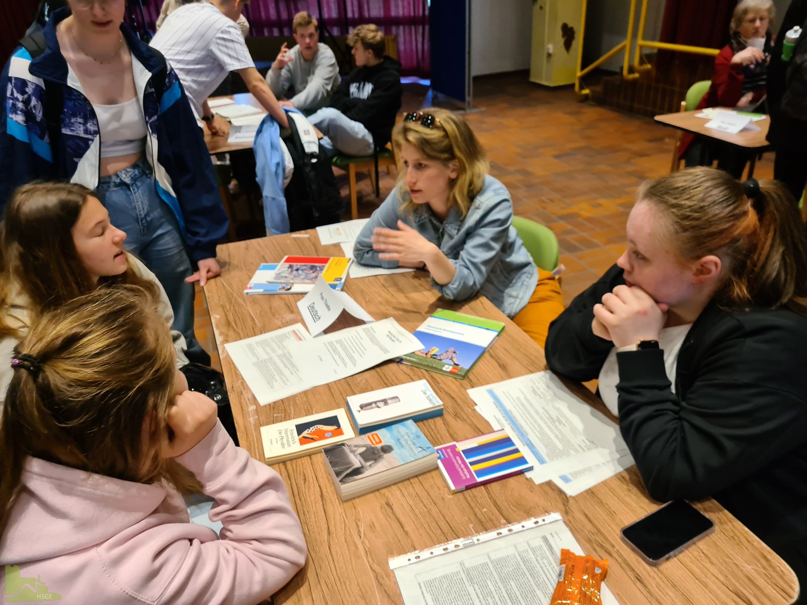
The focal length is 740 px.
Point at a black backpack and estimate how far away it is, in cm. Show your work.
Location: (310, 187)
Edges: (292, 119), (318, 226)
Span in pixels = √((318 - 292)² + (226 - 119)²) = 110 px
True span ≈ 46.5 cm
Depth = focal length · true span / span in pixels = 740 · 46.5 / 110 = 312.8 cm
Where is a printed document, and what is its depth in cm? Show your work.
Location: (318, 360)
Edges: (239, 369), (416, 339)
Span in pixels = √((416 - 239)² + (369 - 339)²) = 180 px
True span ≈ 40.3 cm
Depth = focal length · true span / span in pixels = 740 · 40.3 / 180 = 165.7 cm
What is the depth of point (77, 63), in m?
1.937
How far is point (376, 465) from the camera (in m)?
1.322
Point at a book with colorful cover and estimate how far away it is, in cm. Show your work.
Location: (379, 459)
Edges: (330, 474), (431, 444)
Span in pixels = √((431 - 330)² + (474 - 444)²) = 105 px
True span ≈ 18.8 cm
Depth = focal length · true span / span in pixels = 740 · 18.8 / 105 = 132.5 cm
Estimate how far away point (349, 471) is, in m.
1.308
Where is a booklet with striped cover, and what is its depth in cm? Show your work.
Location: (480, 461)
Edges: (438, 467), (523, 454)
Span in pixels = √((523 - 438)² + (467 - 454)²) = 86 px
True span ≈ 15.6 cm
Depth = focal length · true span / span in pixels = 740 · 15.6 / 86 = 134.2 cm
